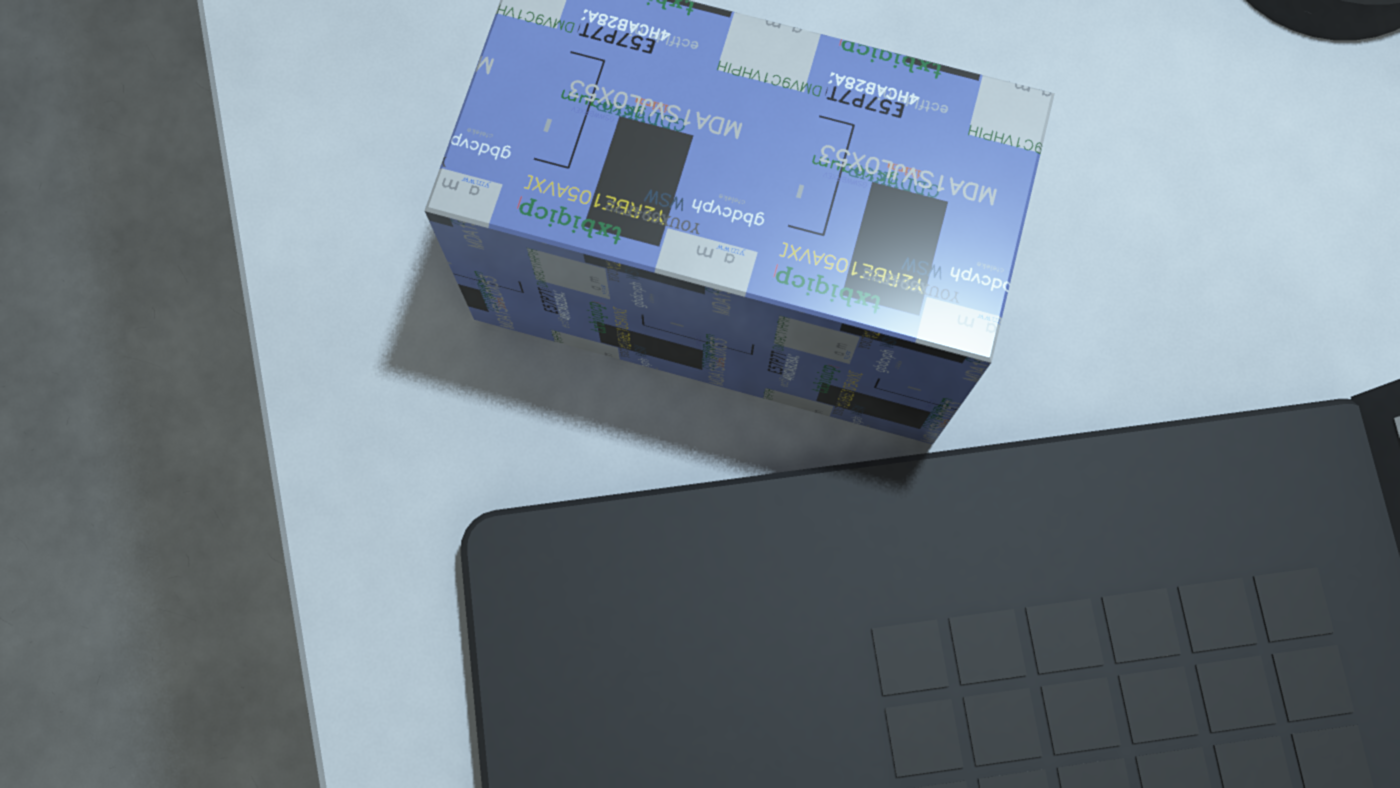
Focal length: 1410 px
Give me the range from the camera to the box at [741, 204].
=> approximately 30.3 centimetres
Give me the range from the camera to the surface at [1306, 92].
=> approximately 39.4 centimetres
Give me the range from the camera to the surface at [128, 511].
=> approximately 105.0 centimetres
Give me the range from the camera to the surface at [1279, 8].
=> approximately 39.5 centimetres
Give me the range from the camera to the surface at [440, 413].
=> approximately 36.7 centimetres
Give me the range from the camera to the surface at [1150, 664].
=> approximately 34.0 centimetres
